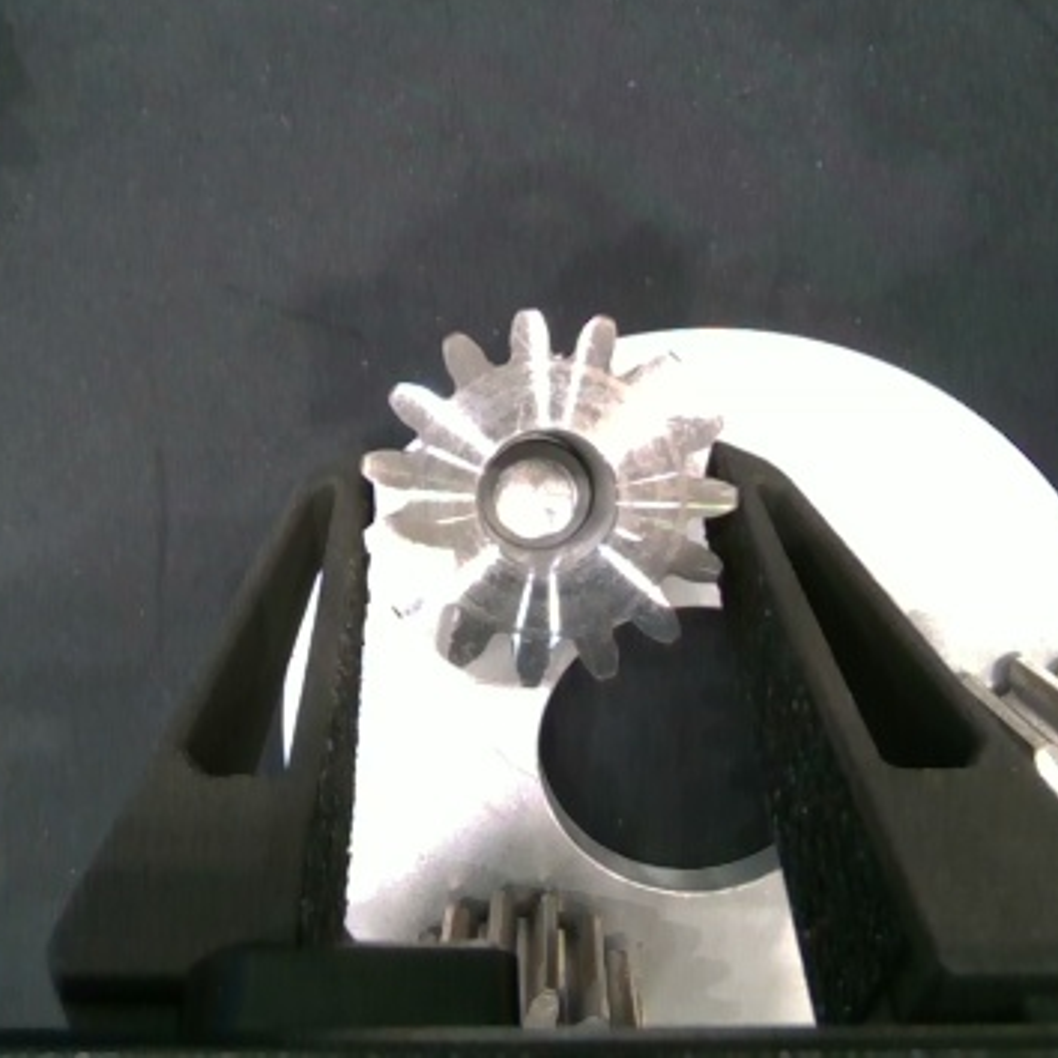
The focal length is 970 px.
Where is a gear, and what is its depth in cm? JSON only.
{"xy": [548, 479], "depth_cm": 10.7}
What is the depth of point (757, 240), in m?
0.151
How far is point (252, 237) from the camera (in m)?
0.160
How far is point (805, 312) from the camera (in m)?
0.152
